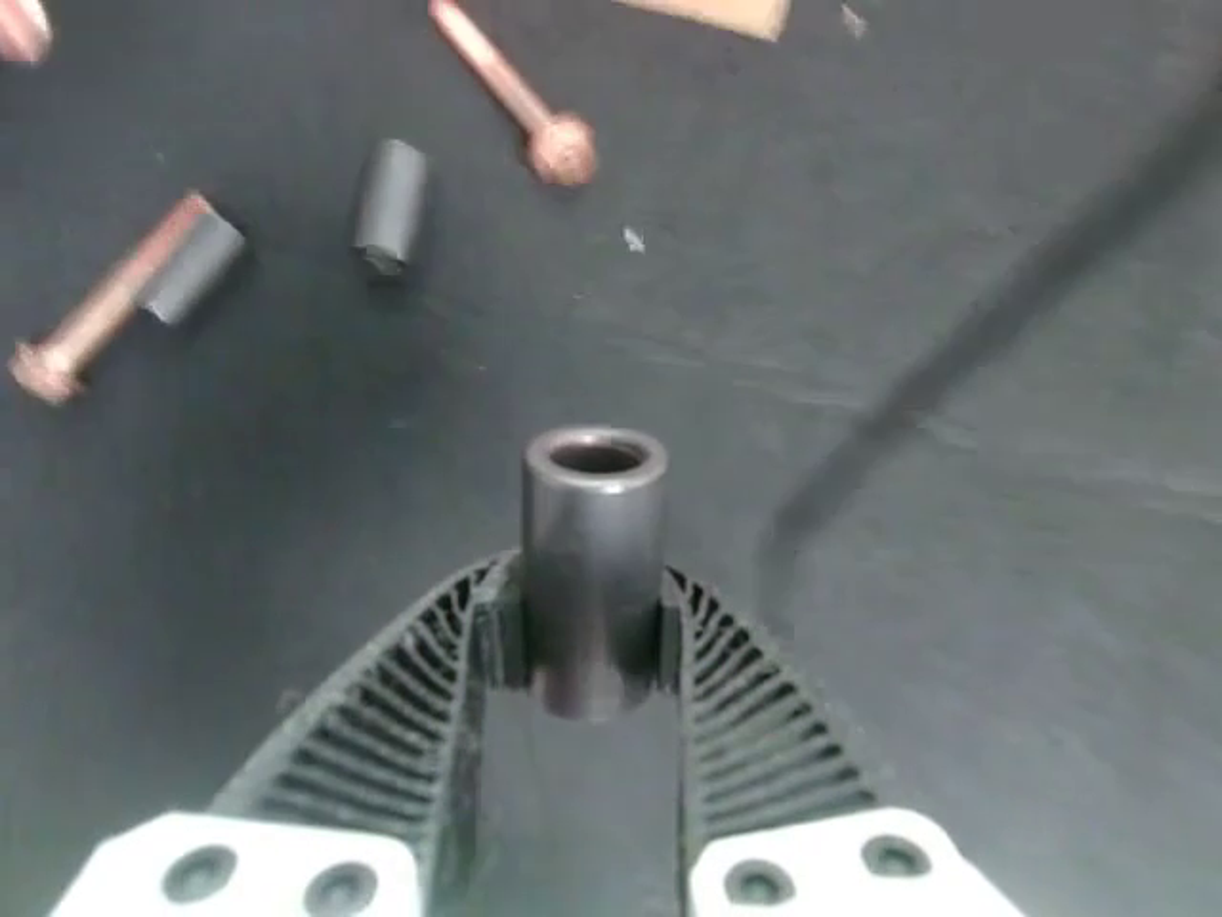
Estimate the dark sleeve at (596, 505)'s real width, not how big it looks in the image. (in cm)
It measures about 1.9 centimeters.
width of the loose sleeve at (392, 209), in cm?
About 1.8 centimeters across.
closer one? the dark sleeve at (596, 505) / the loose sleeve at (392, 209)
Looks like the dark sleeve.
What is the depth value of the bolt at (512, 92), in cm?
I'd say 26.9 centimeters.
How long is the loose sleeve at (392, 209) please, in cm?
My estimate is 4.0 centimeters.
